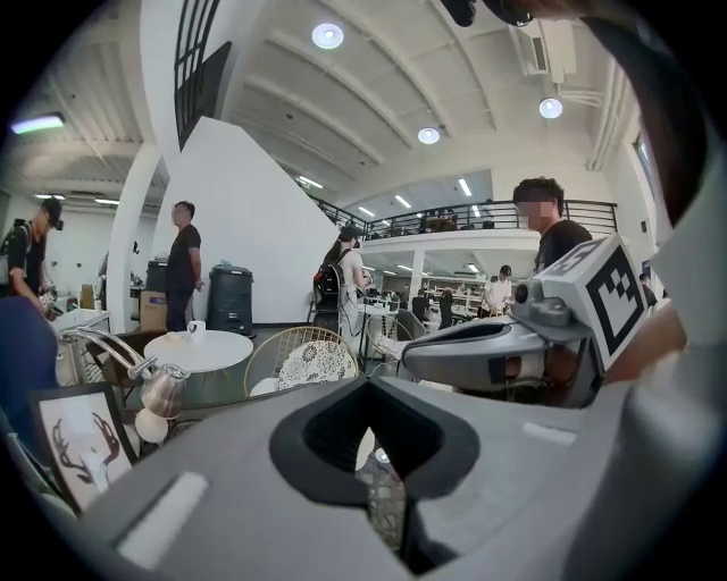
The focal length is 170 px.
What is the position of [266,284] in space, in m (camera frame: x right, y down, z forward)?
(-1.734, -0.126, 2.752)

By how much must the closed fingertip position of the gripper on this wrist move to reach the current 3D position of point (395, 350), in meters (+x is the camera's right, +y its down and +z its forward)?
(0.267, 0.481, 1.387)

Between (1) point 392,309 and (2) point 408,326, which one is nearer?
(2) point 408,326

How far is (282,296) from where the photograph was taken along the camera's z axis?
3005 millimetres

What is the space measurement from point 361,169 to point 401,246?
11.460 feet

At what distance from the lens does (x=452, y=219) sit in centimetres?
426.9

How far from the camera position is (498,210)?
10.750ft

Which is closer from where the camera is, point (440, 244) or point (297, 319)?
point (297, 319)

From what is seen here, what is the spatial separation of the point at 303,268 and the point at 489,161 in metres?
5.312

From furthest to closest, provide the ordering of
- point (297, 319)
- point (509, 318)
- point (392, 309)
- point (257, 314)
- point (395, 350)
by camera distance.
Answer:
point (297, 319) > point (257, 314) > point (392, 309) > point (395, 350) > point (509, 318)

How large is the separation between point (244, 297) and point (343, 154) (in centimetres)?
565.7

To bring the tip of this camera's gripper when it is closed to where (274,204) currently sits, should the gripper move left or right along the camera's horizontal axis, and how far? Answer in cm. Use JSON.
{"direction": "left", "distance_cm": 166.2}

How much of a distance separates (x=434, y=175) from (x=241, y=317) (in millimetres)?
5661

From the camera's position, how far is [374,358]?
7.780 ft

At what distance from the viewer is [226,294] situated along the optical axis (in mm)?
1887

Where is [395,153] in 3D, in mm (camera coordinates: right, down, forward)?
(1026, -4682, 4843)

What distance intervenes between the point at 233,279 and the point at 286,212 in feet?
5.425

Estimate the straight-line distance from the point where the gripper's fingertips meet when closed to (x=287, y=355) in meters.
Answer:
0.917

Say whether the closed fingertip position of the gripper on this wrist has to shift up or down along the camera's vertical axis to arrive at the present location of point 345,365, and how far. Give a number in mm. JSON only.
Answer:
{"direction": "down", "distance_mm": 318}

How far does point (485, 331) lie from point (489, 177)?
5.825m

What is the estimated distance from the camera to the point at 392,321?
1.918m

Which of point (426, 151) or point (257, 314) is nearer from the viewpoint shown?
point (257, 314)

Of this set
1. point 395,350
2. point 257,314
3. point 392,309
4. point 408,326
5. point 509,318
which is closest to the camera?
point 509,318

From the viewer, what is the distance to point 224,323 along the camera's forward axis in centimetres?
186.4

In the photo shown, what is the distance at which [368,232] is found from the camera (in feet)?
19.827

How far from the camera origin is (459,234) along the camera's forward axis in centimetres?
380.1

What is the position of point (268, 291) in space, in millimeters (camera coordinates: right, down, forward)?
(-1718, -7, 2803)
